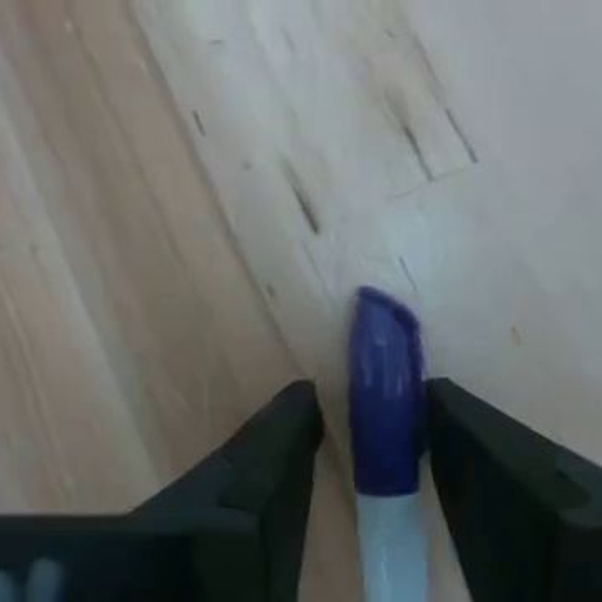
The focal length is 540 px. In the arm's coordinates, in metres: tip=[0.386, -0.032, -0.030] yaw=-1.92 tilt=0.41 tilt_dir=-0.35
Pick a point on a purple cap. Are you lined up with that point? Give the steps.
Purple cap: at (385, 377)
Where the gripper would land: (367, 396)
Gap right in the picture ≈ 0.000 m
Gap up in the picture ≈ 0.006 m
Picture right, in the arm's axes = (cos(yaw), sin(yaw)) = (cos(-1.92), sin(-1.92)) = (-0.342, -0.940)
Picture up, in the arm's axes = (-sin(yaw), cos(yaw)) = (0.940, -0.342)
Move = gap right · picture right + gap up · picture up = 0.000 · (-0.342, -0.940) + 0.006 · (0.940, -0.342) = (0.006, -0.002) m
Goal = tip + move = (0.386, -0.032) + (0.006, -0.002) = (0.392, -0.034) m
Length of the move = √(0.006² + (-0.002)²) = 0.006 m
Lined up (within 0.02 m)? 0.006 < 0.02, so yes
